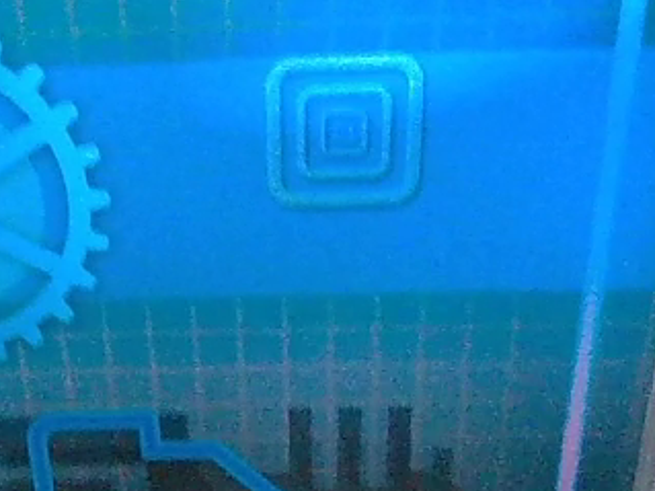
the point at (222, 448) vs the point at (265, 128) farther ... The point at (222, 448).
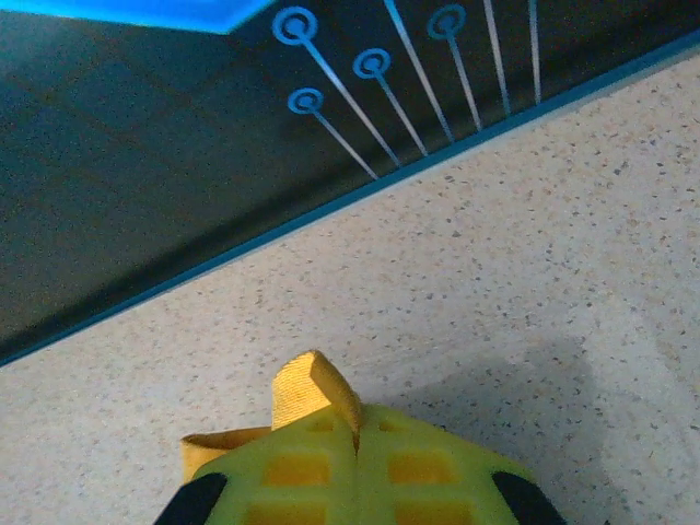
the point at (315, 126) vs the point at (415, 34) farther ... The point at (315, 126).
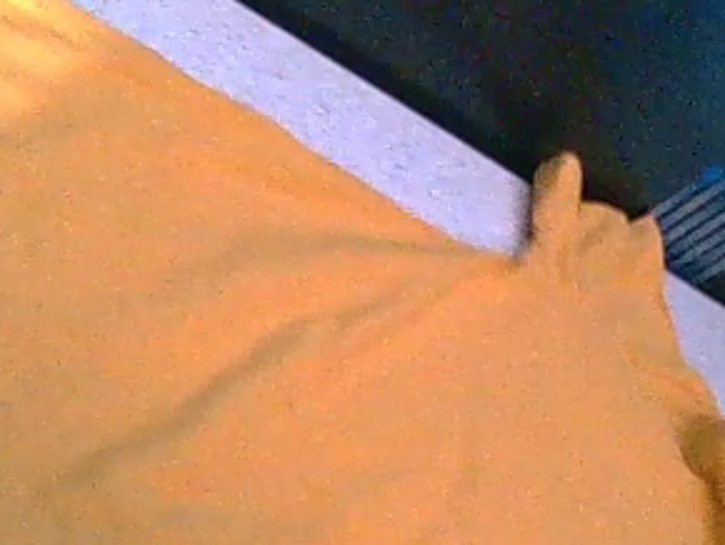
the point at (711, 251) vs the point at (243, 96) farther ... The point at (711, 251).
